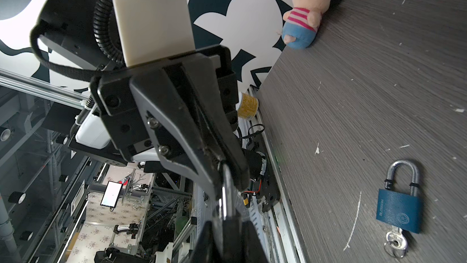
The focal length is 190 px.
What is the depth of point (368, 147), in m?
0.27
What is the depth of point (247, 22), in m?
0.58
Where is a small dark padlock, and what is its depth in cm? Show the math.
Position in the image: (399, 207)
Edges: (397, 226), (404, 160)
Size in the image = sqrt((404 - 397)^2 + (226 - 160)^2) = 66 px
Physical size ≈ 7.0 cm
Distance from the camera = focal length * physical size / size in the image = 190 * 7.0 / 66 = 20.2 cm
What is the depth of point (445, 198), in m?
0.19
